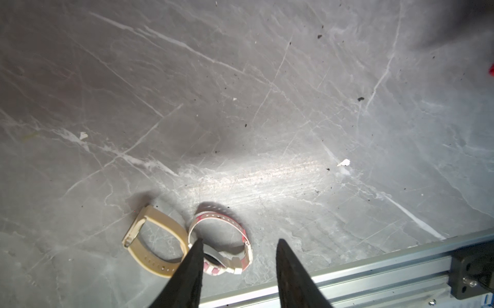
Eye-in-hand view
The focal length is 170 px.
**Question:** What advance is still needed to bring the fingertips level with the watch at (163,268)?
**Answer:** 47 millimeters.

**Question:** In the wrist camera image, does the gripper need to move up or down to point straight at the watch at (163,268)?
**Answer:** Down.

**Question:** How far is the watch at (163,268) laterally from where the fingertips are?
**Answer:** 81 millimeters left.

